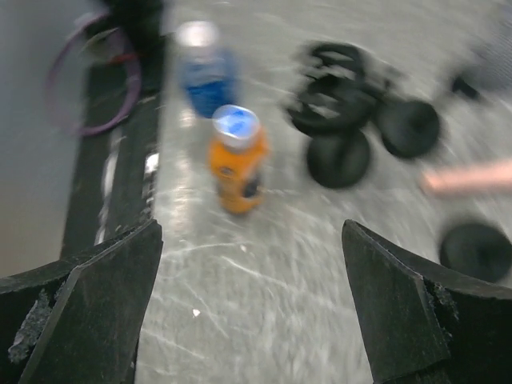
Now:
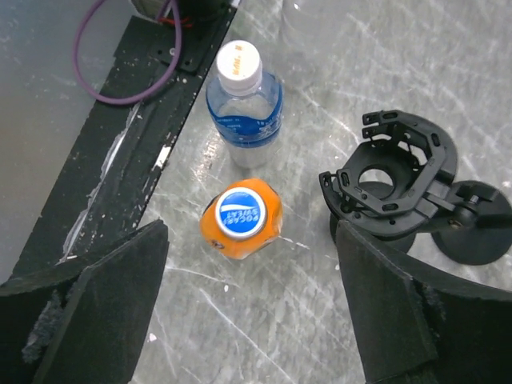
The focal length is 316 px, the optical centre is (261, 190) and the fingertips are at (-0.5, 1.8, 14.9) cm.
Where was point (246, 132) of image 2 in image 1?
[216, 94]
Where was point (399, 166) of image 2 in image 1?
[338, 89]
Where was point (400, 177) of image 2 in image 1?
[341, 94]
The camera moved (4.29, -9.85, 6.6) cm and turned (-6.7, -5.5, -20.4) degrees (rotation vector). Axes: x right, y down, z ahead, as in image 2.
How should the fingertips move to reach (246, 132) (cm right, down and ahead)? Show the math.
Match in image 1: (216, 94)
Lens distortion: small
With the camera's turn undone = (216, 94) rotated by (6.7, 5.5, 20.4) degrees = (289, 48)
Disparity in y = 48 − 132 = -84 px
Pixels from centre = 48 − 190 = -142 px
Depth = (focal length × move down − pixels from centre × move ahead) / disparity = (316 × (-9.85) − (-142) × 6.6) / (-84) = (-3112.6 − (-937.2)) / (-84) = -2175.4 / (-84) = 25.9 cm
Right of the camera = (x − centre x) × depth / focal length = (246 − 261) × 25.9 / 316 = -1.2 cm
Down from the camera = (y − centre y) × depth / focal length = (132 − 190) × 25.9 / 316 = -4.8 cm
From the fingertips = (right, down, depth) − fingertips = (-1.2, -4.8, 25.9) − (-0.5, 1.8, 14.9) = (-0.7, -6.6, 11.0) cm
Between the fingers? no
